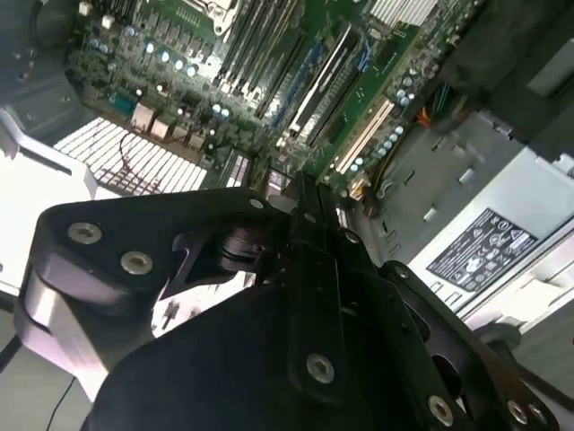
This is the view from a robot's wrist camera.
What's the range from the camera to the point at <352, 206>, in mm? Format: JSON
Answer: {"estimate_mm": 405}
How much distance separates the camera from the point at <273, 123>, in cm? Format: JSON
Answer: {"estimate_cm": 36.5}
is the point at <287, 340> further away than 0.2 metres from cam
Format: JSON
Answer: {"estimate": false}
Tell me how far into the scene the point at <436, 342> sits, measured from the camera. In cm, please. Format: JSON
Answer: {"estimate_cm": 10.6}
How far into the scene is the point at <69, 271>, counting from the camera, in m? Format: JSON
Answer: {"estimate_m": 0.068}
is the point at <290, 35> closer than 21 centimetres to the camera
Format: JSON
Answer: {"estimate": false}
